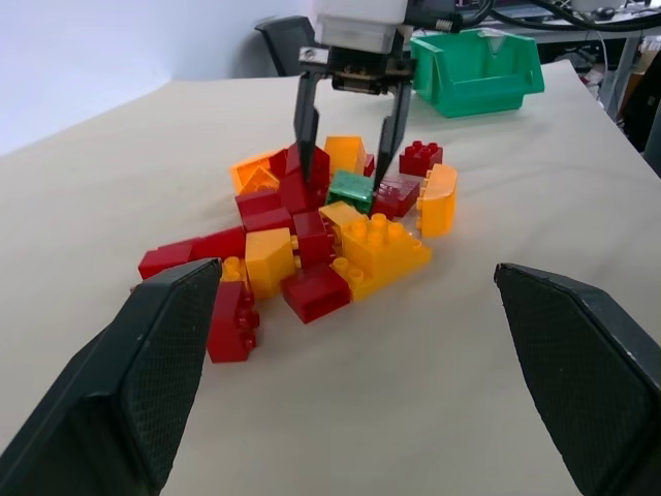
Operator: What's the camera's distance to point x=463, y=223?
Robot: Roughly 28.2cm
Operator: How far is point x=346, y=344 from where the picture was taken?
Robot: Roughly 20.7cm
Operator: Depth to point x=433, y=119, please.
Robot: Roughly 47.9cm
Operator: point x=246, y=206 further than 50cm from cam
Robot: No
